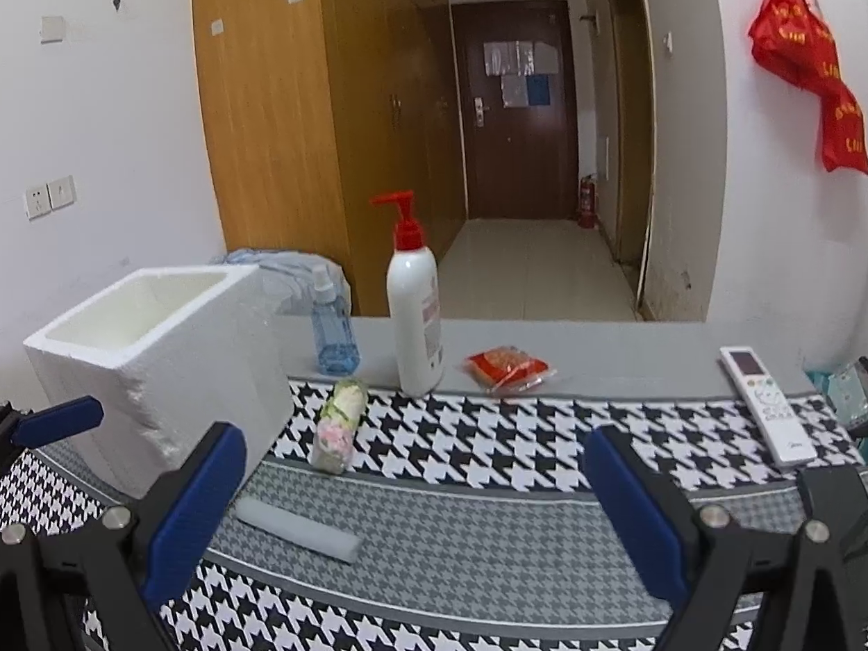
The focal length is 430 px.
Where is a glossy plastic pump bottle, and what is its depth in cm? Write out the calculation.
Location: (414, 313)
Opposite edges: (398, 191), (427, 393)
Size in the image = sqrt((427 - 398)**2 + (393 - 191)**2) = 204 px
Physical size ~ 19.9 cm
Distance from the camera = focal length * physical size / size in the image = 430 * 19.9 / 204 = 41.9 cm
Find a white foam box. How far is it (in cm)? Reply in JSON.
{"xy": [157, 382], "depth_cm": 23.9}
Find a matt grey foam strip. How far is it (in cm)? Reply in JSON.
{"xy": [298, 529], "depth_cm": 27.2}
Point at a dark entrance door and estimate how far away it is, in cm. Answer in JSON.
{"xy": [514, 107], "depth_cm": 339.1}
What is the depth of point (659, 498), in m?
0.07
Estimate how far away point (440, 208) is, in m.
2.92
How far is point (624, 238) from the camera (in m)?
2.56
